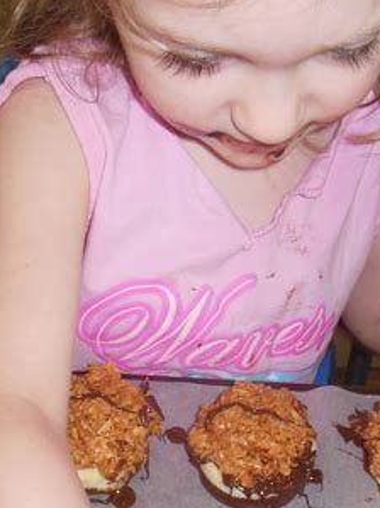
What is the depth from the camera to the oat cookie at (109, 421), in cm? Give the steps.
Edges: (113, 365), (113, 494)
Actual size across the view ≈ 6.1 cm
Apparent size = 494 - 365 = 129 px
Focal length ≈ 980 px
Distance = focal length * actual size / apparent size = 980 * 6.1 / 129 = 46.3 cm
